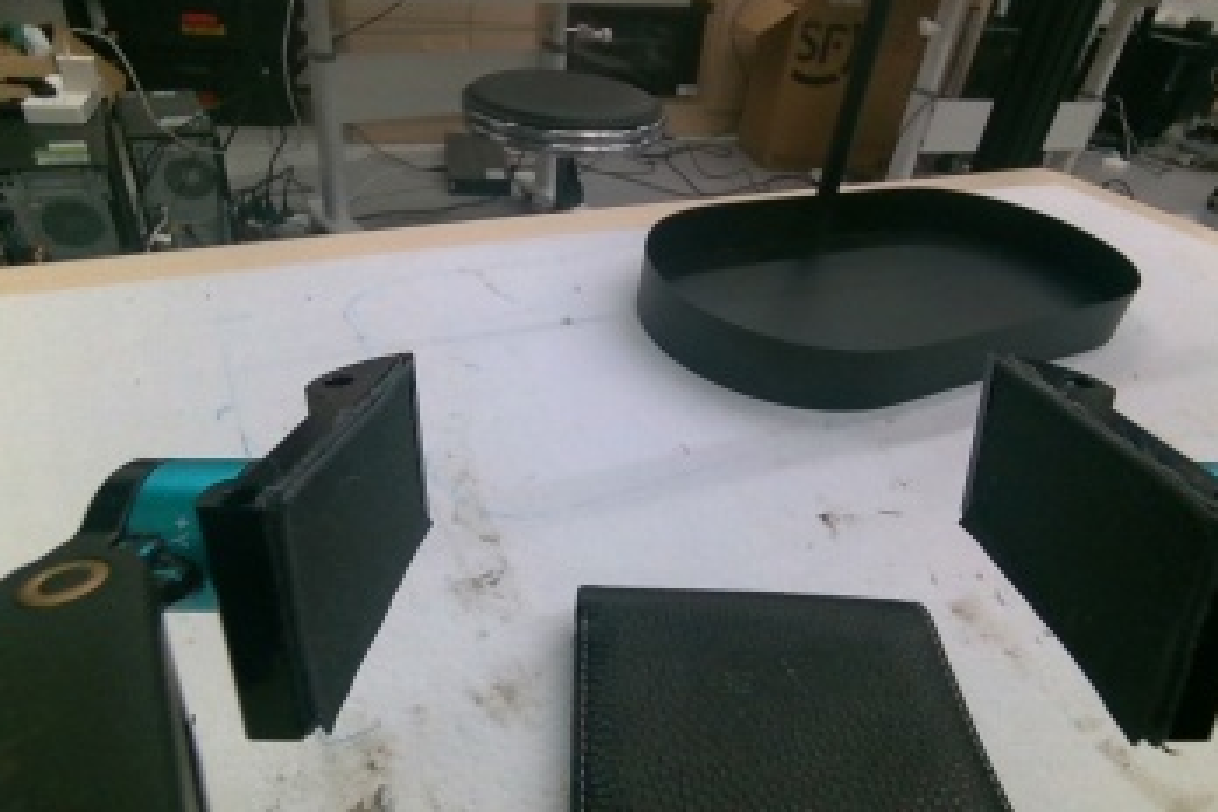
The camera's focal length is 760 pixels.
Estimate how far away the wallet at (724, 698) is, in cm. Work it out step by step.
True size ≈ 9.9 cm
Endpoints: (575, 698), (964, 698)
Size in pixels = 964 − 575 = 389 px
Distance from the camera = focal length × true size ÷ size in pixels = 760 × 9.9 ÷ 389 = 19.3 cm
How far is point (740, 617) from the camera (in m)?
0.21
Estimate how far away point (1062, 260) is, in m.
0.46
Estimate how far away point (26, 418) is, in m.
0.26
